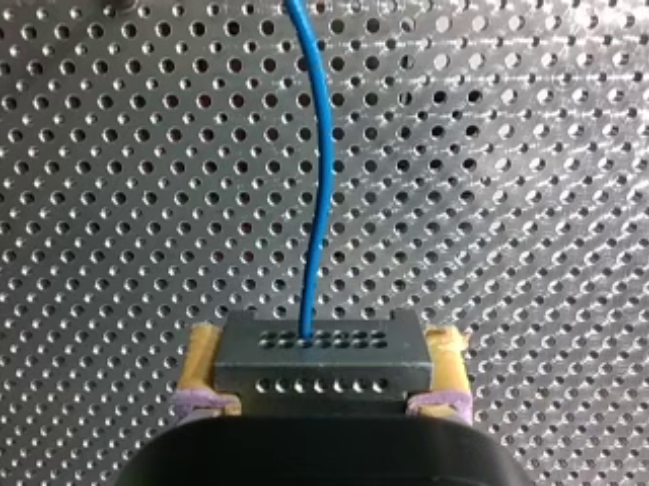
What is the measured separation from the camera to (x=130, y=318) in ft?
1.376

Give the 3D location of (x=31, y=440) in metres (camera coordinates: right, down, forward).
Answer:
(-0.222, 0.150, 0.457)

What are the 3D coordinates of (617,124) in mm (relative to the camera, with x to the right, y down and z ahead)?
(171, -69, 362)

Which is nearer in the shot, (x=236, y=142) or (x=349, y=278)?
(x=236, y=142)

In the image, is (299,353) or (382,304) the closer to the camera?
(299,353)

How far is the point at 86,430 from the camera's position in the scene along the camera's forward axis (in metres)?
0.452

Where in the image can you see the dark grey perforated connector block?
(321, 359)

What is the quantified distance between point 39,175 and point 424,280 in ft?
0.839

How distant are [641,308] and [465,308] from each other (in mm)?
112

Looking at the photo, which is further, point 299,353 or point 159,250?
point 159,250

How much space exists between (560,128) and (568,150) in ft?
0.048

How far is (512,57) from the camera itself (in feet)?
1.162

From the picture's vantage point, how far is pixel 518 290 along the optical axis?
40.0cm

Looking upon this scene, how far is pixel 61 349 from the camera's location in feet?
1.409

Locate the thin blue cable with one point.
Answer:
(321, 203)

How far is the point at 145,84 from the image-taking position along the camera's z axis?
1.203 ft

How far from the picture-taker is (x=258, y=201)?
0.387 m

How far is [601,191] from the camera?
1.243 ft

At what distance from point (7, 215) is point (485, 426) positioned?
14.02 inches
